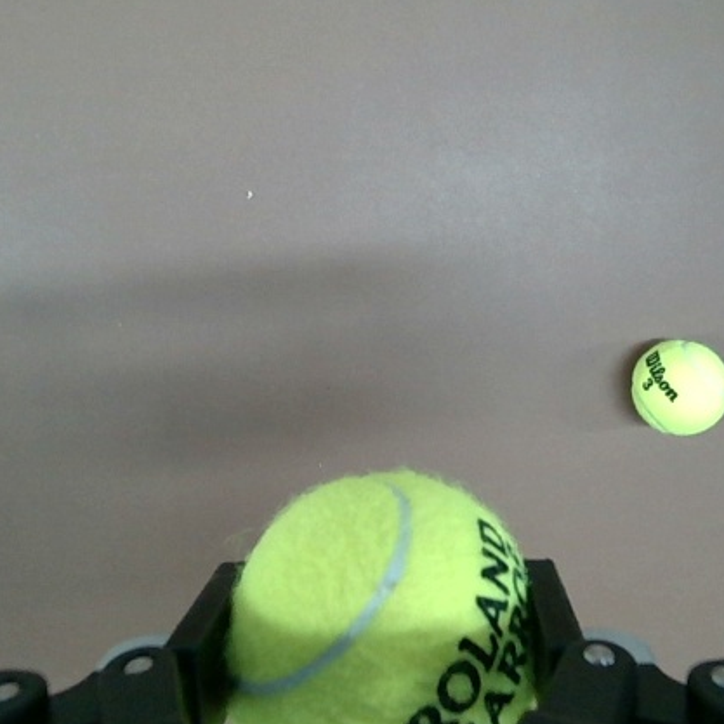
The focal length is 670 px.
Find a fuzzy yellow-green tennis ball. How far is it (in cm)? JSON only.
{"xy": [379, 639], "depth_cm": 11.2}
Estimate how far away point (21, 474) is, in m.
0.506
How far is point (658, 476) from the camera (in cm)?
52.8
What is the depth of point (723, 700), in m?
0.098
